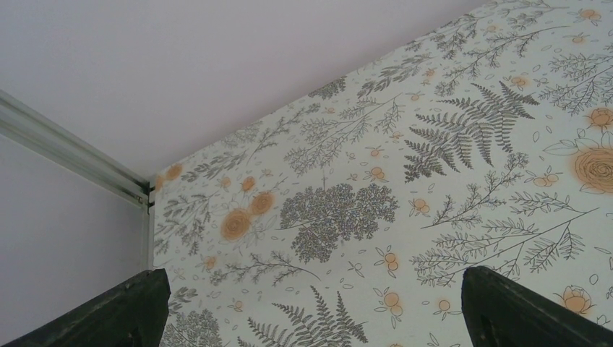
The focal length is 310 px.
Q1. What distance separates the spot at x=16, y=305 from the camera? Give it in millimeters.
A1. approximately 294 mm

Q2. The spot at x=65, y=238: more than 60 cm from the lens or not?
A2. no

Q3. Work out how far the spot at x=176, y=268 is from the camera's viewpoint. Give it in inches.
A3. approximately 14.8 in

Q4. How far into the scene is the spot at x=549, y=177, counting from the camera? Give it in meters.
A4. approximately 0.276 m

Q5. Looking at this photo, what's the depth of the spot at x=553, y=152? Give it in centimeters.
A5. approximately 28.5 cm

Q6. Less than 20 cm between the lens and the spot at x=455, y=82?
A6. no

